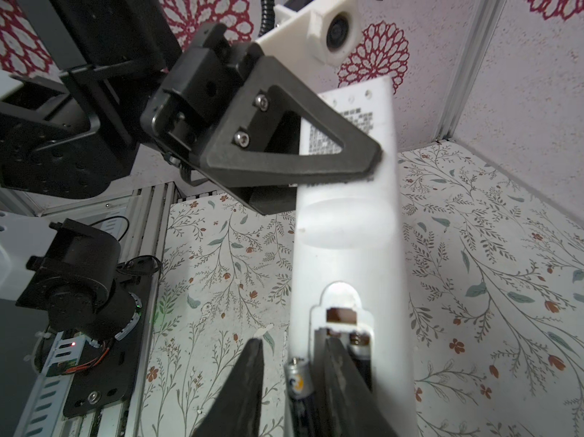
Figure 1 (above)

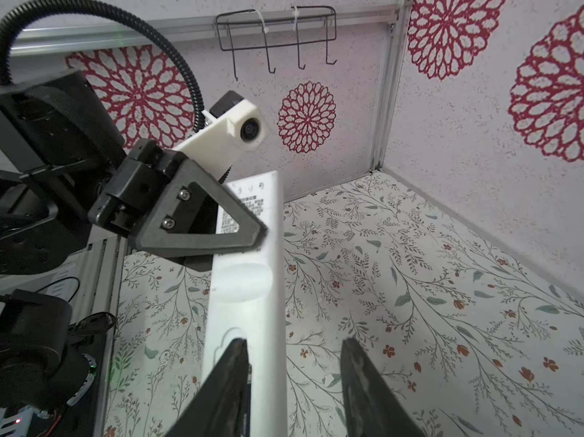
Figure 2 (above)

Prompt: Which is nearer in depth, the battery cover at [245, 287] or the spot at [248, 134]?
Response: Pretty sure it's the battery cover at [245, 287].

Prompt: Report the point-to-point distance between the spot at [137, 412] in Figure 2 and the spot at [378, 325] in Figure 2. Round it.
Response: Around 35 centimeters, point to point.

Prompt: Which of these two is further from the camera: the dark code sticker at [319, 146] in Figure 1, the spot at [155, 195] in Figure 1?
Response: The spot at [155, 195] in Figure 1 is further away.

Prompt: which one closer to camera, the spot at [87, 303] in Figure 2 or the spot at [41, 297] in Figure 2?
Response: The spot at [41, 297] in Figure 2 is closer.

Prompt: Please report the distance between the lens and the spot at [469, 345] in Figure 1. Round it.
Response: 30 centimeters.

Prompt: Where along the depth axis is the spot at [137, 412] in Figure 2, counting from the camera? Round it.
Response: Roughly 33 centimeters.

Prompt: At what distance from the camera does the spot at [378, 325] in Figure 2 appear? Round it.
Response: It's 39 centimeters away.

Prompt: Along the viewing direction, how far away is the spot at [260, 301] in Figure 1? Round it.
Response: Somewhere near 36 centimeters.

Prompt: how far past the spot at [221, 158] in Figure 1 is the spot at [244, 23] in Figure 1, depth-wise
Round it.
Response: Around 31 centimeters deeper.

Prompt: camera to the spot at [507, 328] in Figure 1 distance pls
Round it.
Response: Depth: 31 centimeters.

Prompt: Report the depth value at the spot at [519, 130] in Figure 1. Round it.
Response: It's 51 centimeters away.

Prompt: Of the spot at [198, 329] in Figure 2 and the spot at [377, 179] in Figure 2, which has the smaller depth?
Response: The spot at [198, 329] in Figure 2 is closest.

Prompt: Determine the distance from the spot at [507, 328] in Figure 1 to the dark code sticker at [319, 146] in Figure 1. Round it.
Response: Best guess: 36 centimeters.

